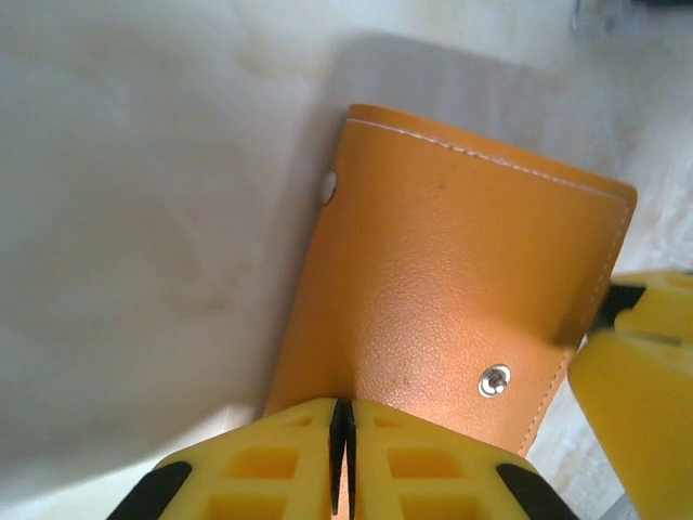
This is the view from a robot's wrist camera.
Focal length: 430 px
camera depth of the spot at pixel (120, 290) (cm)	7.0
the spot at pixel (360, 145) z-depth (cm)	7.4
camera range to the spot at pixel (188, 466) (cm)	6.2
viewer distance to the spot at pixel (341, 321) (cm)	8.2
